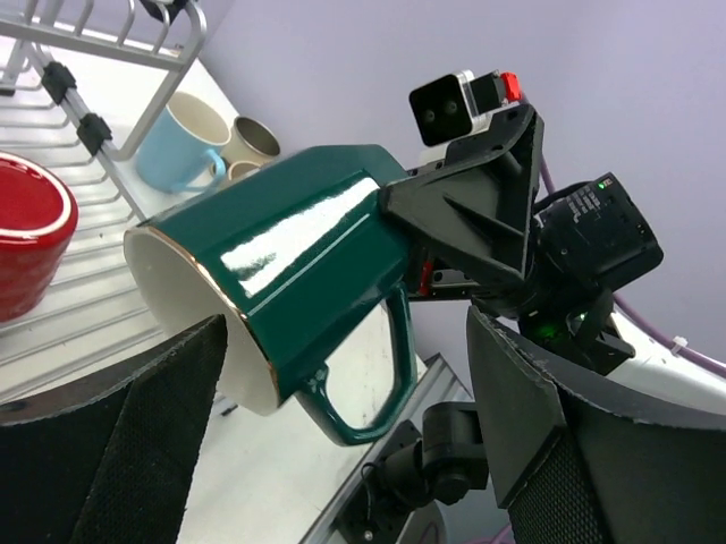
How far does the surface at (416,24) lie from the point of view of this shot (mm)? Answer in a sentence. The surface at (416,24) sits about 693 mm away.
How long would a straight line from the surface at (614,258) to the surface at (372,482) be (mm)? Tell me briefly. Around 362 mm.
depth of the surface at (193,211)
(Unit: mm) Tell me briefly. Approximately 142 mm.
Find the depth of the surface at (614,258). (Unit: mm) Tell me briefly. About 281 mm.
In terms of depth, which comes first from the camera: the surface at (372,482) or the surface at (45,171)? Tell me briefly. Closer: the surface at (45,171)
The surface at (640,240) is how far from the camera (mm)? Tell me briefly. Looks like 274 mm.
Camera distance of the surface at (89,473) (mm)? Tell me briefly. Around 83 mm.
